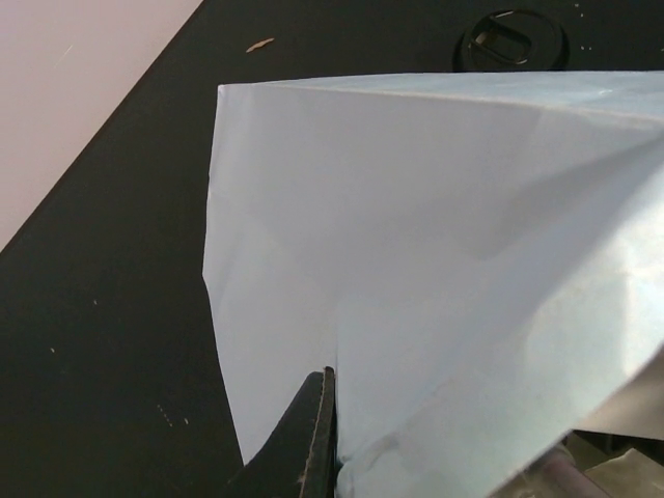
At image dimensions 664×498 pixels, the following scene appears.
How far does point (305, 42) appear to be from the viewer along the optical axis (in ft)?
1.71

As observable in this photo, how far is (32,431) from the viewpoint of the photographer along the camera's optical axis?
0.51m

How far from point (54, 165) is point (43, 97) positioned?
0.10 meters

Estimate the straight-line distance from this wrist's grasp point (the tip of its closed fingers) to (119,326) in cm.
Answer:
48.9

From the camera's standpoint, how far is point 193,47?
581mm

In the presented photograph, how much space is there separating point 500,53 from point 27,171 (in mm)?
630

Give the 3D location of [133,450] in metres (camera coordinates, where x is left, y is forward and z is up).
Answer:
(0.226, 0.457, -0.225)

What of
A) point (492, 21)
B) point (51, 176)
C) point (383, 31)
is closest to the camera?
point (492, 21)

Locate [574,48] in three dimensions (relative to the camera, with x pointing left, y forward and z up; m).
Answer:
(-0.247, 0.414, 0.209)

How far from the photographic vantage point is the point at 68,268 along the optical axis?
1.813 ft

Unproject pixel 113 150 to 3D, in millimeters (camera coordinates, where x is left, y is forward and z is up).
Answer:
(315, 581, 144)

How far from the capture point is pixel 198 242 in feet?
1.63

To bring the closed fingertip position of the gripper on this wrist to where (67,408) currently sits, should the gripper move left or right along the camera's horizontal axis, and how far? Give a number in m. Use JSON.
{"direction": "left", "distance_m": 0.328}

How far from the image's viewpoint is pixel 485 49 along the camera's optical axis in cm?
31.0

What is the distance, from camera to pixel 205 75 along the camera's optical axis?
1.838ft

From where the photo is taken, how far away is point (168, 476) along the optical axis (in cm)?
43.7

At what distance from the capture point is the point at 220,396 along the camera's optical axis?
44.0 cm

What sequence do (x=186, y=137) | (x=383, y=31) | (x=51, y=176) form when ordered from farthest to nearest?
(x=51, y=176) > (x=186, y=137) > (x=383, y=31)

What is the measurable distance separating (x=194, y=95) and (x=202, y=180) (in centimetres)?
13.1

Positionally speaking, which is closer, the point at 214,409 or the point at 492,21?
the point at 492,21

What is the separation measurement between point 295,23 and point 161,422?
1.701ft

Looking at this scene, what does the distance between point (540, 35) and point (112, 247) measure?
52.8cm

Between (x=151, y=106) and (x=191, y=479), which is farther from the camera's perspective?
(x=151, y=106)

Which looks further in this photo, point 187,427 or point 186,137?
point 186,137

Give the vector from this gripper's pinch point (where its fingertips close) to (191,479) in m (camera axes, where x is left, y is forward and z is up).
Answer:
(0.151, 0.332, -0.208)

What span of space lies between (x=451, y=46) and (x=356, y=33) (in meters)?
0.12

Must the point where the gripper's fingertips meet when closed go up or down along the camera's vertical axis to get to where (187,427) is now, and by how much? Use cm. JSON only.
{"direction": "down", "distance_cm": 16.0}
